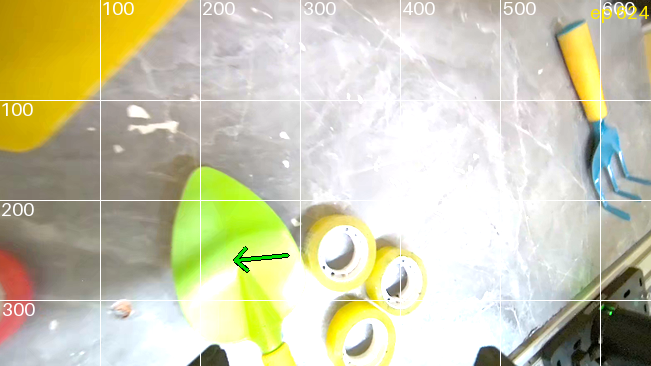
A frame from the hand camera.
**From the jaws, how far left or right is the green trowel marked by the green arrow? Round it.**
7 centimeters left

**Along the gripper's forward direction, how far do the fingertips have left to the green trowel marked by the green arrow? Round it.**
About 8 centimeters

